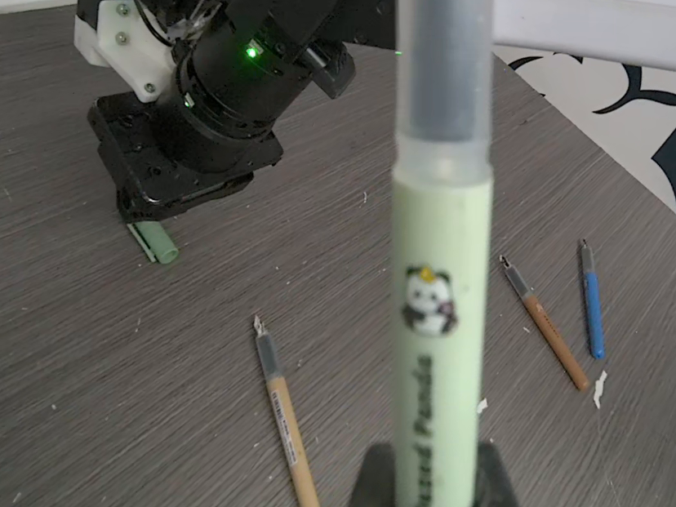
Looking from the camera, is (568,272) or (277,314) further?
(568,272)

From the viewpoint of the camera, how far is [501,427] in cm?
40.2

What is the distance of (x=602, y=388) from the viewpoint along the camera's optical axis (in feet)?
1.441

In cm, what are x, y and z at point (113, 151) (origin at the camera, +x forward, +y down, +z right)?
(31.8, -5.5, -11.9)

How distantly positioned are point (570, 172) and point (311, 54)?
0.439 metres

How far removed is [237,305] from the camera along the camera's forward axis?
16.07 inches

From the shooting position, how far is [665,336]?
1.589 feet

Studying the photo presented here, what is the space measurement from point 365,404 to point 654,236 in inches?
15.23

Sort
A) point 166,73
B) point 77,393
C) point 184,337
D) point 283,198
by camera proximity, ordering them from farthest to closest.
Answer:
point 283,198 > point 184,337 > point 77,393 > point 166,73

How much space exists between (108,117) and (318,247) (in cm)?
18.5

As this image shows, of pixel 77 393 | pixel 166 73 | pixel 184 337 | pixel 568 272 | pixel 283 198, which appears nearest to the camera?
pixel 166 73

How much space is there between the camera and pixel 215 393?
14.65 inches

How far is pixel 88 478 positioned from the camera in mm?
335

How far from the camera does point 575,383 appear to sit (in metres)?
0.432

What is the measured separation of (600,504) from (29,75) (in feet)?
1.761

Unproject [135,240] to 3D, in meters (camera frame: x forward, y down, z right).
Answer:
(0.418, -0.013, -0.138)

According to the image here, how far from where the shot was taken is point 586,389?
1.423 ft

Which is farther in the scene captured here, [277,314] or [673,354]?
[673,354]

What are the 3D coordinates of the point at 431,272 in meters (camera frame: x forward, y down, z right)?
(0.058, 0.002, 0.010)

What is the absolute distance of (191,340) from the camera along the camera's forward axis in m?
0.388

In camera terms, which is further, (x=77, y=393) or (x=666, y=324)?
(x=666, y=324)

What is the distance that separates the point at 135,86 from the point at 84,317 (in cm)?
14.1

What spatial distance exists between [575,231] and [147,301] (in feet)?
1.303
